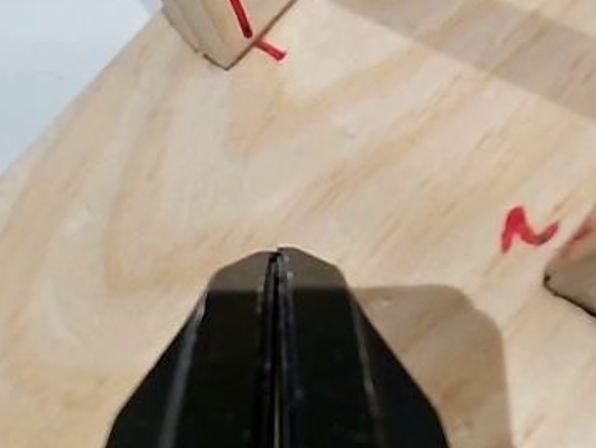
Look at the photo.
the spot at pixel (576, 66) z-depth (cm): 11.4
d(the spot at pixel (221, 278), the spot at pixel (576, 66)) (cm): 9.1
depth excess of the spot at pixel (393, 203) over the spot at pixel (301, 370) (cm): 5.0
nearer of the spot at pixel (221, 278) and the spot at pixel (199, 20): spot at pixel (221, 278)
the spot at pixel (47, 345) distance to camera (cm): 11.9
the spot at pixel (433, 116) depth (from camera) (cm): 11.9
